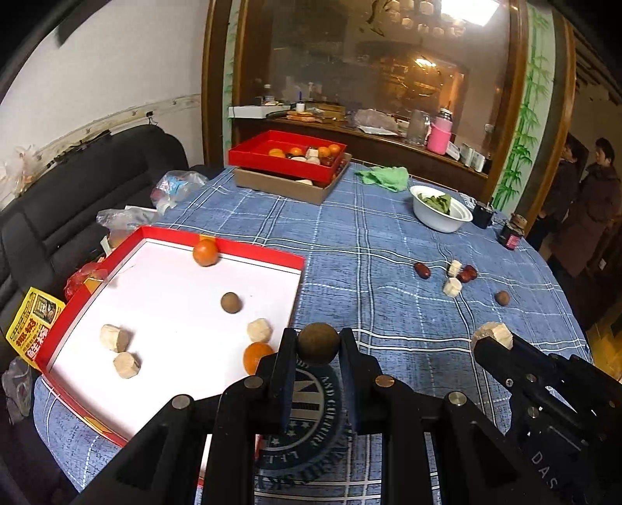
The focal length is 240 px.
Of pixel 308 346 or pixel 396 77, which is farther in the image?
pixel 396 77

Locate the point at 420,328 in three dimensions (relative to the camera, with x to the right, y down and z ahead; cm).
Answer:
(13.2, 6.4, 26.7)

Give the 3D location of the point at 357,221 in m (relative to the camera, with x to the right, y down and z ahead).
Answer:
(0.082, -0.100, 0.432)

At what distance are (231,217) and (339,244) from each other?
7.72 inches

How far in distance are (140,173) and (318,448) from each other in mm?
1246

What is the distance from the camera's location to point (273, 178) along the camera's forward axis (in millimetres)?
450

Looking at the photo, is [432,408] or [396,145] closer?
[432,408]

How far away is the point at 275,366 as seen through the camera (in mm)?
89

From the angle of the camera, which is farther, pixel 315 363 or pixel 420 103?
pixel 420 103

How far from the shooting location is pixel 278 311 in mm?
261

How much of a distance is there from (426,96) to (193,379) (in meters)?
1.18

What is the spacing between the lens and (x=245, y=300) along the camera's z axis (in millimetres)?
264

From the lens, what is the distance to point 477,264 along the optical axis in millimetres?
386

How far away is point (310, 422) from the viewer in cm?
17.7

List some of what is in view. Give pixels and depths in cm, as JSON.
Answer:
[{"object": "blue checked tabletop", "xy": [388, 241], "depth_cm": 39.2}, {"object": "round brown fruit", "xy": [318, 343], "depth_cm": 10.9}, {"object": "red-rimmed tray", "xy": [233, 248], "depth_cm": 30.4}]

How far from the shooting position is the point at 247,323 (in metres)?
0.24

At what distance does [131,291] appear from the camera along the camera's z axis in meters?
0.24

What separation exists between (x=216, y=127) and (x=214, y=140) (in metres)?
0.08
